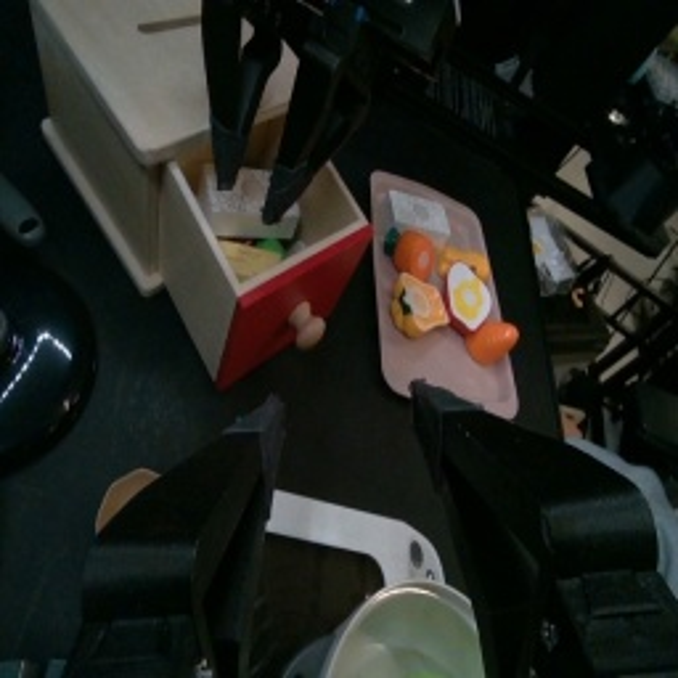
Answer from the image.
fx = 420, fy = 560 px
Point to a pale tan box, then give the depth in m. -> (146, 107), 0.24 m
